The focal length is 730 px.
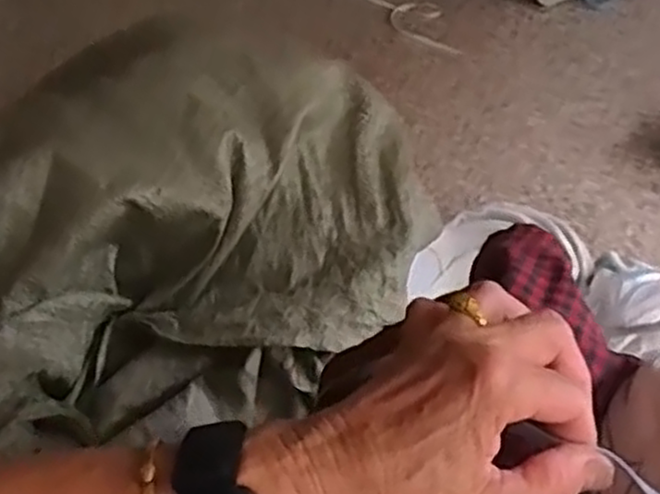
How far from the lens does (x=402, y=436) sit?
280mm

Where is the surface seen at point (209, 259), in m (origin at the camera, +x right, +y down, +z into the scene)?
(-0.121, 0.012, 0.722)

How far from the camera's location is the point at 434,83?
48.20 inches

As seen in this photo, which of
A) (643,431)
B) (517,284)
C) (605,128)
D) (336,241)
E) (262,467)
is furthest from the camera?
(605,128)

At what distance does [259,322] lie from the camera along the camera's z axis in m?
0.681

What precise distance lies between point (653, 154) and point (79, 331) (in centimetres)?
87.9

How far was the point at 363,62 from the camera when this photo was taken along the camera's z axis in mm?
1259

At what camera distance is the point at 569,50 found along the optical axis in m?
1.288

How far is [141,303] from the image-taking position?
72.9 cm

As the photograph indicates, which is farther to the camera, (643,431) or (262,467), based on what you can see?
(643,431)

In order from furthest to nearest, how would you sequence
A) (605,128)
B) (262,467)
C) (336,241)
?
(605,128)
(336,241)
(262,467)

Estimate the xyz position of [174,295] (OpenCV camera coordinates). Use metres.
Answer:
(-0.160, 0.050, 0.734)

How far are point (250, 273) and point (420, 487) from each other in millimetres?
494

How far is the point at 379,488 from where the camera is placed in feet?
0.900

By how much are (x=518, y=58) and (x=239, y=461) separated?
112.2 centimetres

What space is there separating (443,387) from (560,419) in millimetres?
53

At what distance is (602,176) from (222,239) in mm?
642

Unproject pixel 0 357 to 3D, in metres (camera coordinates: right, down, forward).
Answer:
(-0.274, 0.092, 0.584)

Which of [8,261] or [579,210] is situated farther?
[579,210]

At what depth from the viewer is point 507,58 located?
4.161ft

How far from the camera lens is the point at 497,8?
1.344 meters

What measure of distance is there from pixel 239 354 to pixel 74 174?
22.5 cm

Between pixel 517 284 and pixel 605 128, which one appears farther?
pixel 605 128
